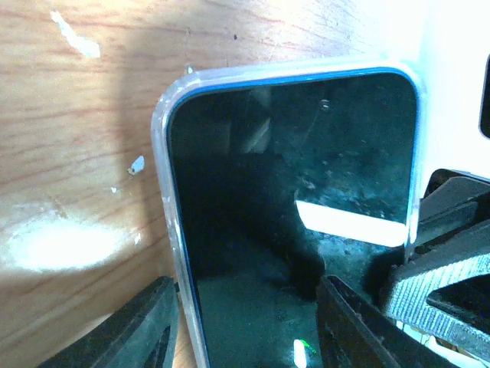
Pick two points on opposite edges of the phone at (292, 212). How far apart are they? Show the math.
Physical span ~ 7.8 cm
Edges: (165, 214), (417, 212)
Span in pixels = sqrt((417 - 165)**2 + (214 - 212)**2) = 252 px
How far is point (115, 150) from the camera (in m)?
0.075
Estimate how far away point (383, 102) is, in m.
0.083
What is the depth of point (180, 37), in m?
0.086
